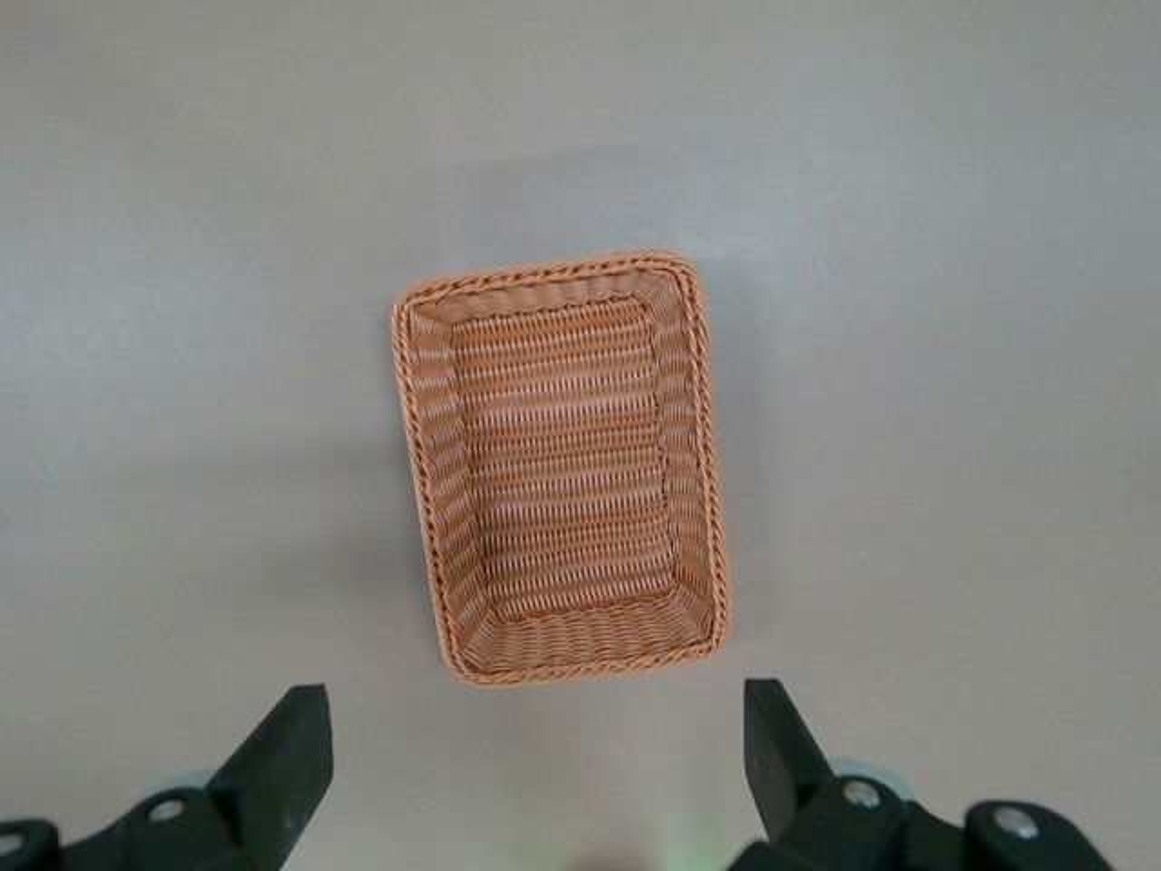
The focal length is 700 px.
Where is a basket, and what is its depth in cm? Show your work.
Location: (554, 380)
Opposite edges: (540, 266), (594, 674)
Size in the image = √((594 − 540)² + (674 − 266)²) = 412 px
Physical size ≈ 33.5 cm
Distance = focal length × physical size / size in the image = 700 × 33.5 / 412 = 56.9 cm
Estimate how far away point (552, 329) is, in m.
0.60
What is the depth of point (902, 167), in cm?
57.6
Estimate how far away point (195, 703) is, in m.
0.65
